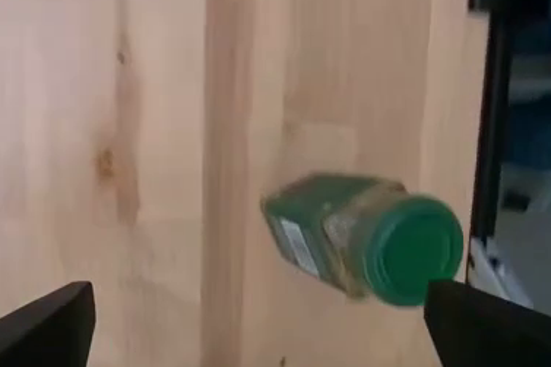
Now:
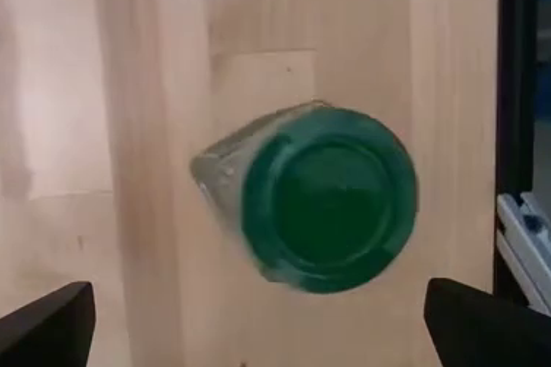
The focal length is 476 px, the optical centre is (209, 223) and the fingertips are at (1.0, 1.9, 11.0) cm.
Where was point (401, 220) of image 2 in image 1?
[452, 265]
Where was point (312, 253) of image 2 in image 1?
[402, 284]
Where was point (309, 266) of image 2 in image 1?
[395, 294]
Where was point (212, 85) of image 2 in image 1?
[283, 145]
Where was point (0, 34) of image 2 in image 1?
[131, 93]
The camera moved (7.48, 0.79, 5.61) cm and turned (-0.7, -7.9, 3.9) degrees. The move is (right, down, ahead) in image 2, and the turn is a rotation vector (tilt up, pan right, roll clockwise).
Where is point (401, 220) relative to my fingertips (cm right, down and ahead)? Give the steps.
Same point in image 1: (452, 265)
Lens distortion: small
Corrected for the turn = (452, 265) rotated by (0.7, 7.9, -3.9) degrees = (544, 242)
Parallax in x = 544 - 401 = 143 px
Pixels from centre = 544 - 209 = 335 px
Depth = (focal length · move right - pixels from centre · move ahead) / parallax = (476 · 7.48 - 335 · 5.61) / 143 = (3560.48 - 1879.35) / 143 = 1681.13 / 143 = 11.8 cm
Right of the camera = (x - centre x) · depth / focal length = (401 - 209) · 11.8 / 476 = 4.8 cm
Down from the camera = (y - centre y) · depth / focal length = (220 - 223) · 11.8 / 476 = -0.1 cm
From the fingertips = (right, down, depth) - fingertips = (4.8, -0.1, 11.8) - (1.0, 1.9, 11.0) = (3.8, -2.0, 0.8) cm
Between the fingers? maybe
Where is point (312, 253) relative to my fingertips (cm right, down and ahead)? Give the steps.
Same point in image 1: (402, 284)
Lens distortion: small
Corrected for the turn = (402, 284) rotated by (0.7, 7.9, -3.9) degrees = (487, 266)
Parallax in x = 487 - 312 = 175 px
Pixels from centre = 487 - 209 = 278 px
Depth = (focal length · move right - pixels from centre · move ahead) / parallax = (476 · 7.48 - 278 · 5.61) / 175 = (3560.48 - 1559.58) / 175 = 2000.9 / 175 = 11.4 cm
Right of the camera = (x - centre x) · depth / focal length = (312 - 209) · 11.4 / 476 = 2.5 cm
Down from the camera = (y - centre y) · depth / focal length = (253 - 223) · 11.4 / 476 = 0.7 cm
From the fingertips = (right, down, depth) - fingertips = (2.5, 0.7, 11.4) - (1.0, 1.9, 11.0) = (1.5, -1.2, 0.4) cm
Between the fingers? maybe
